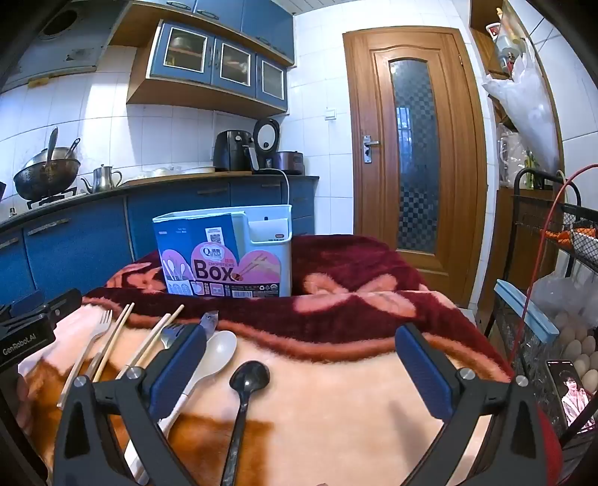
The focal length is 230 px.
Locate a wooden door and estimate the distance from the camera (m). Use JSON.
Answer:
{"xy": [414, 150], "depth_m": 1.143}

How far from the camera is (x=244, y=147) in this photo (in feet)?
3.823

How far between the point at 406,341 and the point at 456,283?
58.34 inches

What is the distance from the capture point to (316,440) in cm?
10.3

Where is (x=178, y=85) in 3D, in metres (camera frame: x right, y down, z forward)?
(-0.604, -0.867, 0.775)

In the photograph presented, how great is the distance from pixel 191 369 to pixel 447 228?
146.4 centimetres

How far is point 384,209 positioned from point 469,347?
1.310 meters

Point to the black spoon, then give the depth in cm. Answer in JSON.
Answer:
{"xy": [248, 380], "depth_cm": 14.4}

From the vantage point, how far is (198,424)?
0.360 ft

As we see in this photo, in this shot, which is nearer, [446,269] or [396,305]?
[396,305]

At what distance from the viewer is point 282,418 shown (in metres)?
0.120

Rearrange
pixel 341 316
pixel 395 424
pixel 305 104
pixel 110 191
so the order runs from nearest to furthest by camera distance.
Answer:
1. pixel 395 424
2. pixel 341 316
3. pixel 110 191
4. pixel 305 104

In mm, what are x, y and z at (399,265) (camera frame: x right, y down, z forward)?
(170, 10, 364)

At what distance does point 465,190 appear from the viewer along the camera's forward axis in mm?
1050

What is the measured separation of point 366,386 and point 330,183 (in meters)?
1.513

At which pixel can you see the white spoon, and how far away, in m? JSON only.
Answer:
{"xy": [221, 351], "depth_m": 0.183}

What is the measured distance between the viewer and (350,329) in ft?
0.695

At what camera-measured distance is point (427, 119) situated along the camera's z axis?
1.035 metres

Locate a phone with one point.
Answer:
(571, 393)

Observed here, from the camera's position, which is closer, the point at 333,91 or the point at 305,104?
the point at 333,91

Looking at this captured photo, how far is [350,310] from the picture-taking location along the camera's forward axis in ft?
0.804
